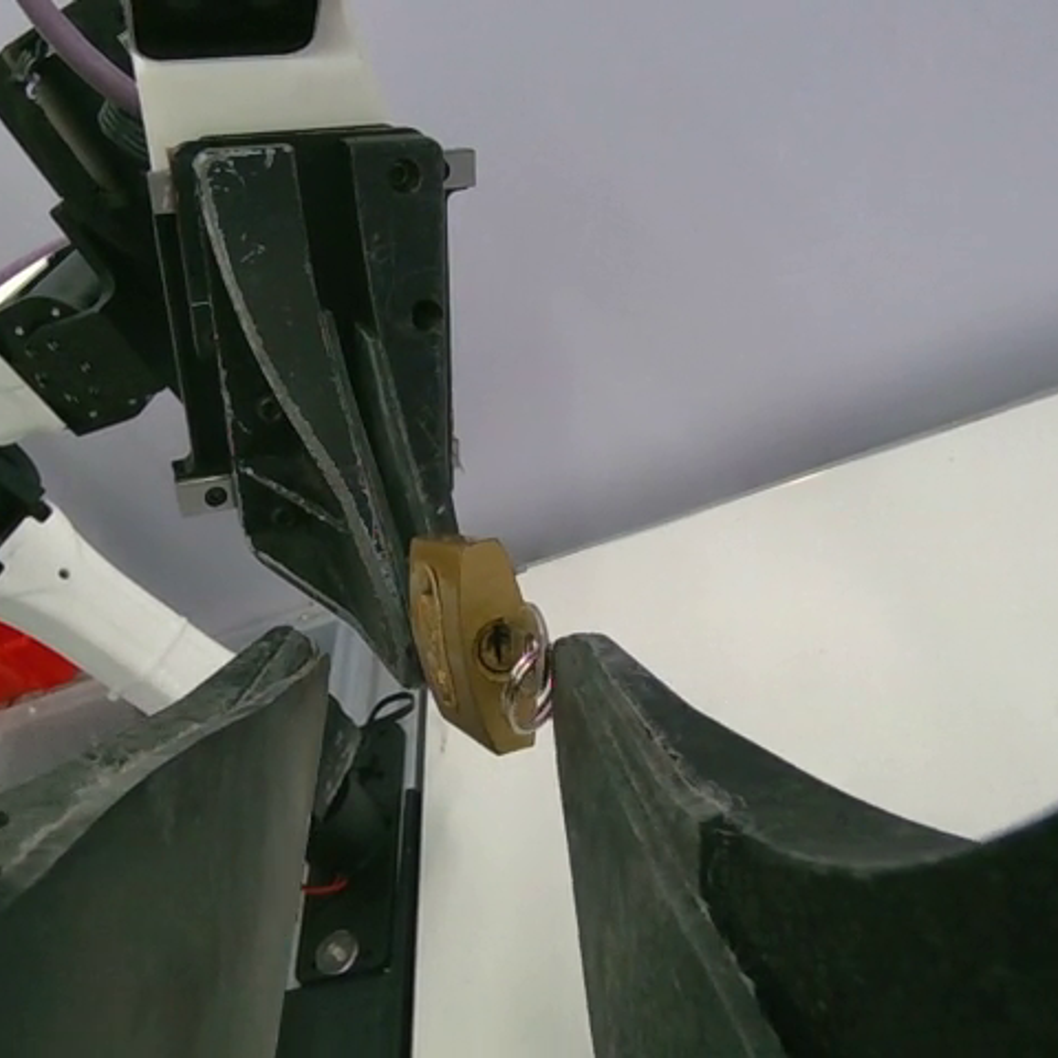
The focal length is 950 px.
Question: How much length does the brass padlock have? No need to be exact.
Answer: 0.04 metres

